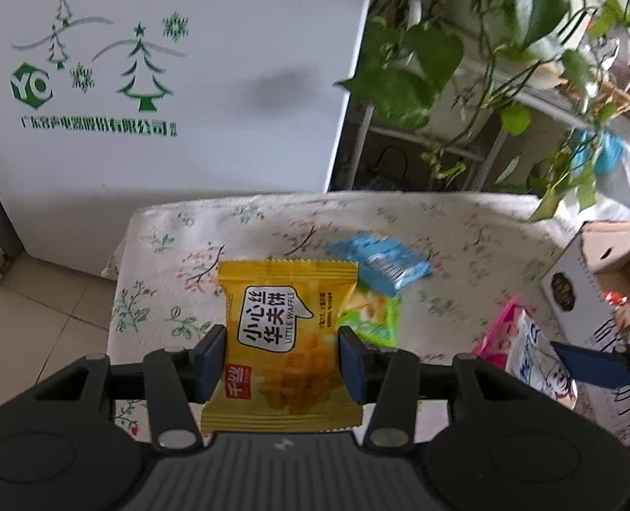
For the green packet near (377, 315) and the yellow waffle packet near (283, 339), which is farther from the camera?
the green packet
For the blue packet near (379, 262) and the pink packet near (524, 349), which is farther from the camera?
the blue packet
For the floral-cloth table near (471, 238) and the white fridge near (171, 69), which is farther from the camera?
the floral-cloth table
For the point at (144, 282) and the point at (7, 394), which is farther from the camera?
the point at (7, 394)
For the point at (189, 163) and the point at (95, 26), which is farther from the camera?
the point at (189, 163)
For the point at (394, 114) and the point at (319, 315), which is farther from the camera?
the point at (394, 114)
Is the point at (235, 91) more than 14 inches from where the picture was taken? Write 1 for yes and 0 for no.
0
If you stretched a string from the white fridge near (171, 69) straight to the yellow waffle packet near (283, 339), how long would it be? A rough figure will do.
10 inches
